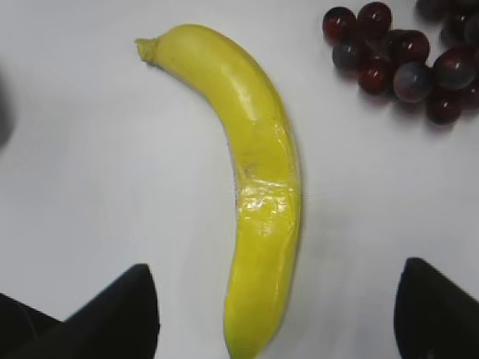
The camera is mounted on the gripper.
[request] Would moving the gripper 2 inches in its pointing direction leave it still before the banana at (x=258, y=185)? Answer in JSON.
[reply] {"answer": true}
